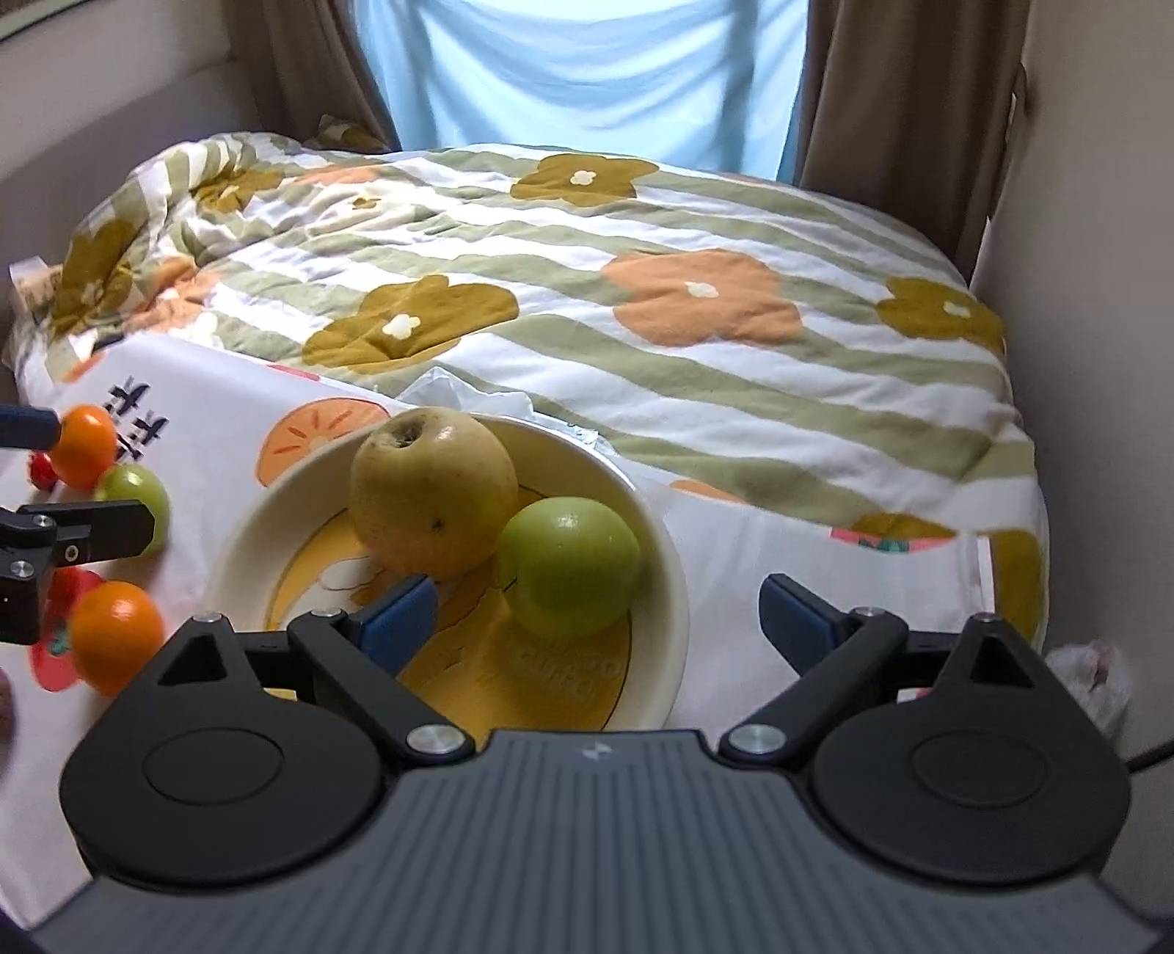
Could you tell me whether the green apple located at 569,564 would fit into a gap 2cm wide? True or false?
false

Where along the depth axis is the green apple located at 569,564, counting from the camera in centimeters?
18.7cm

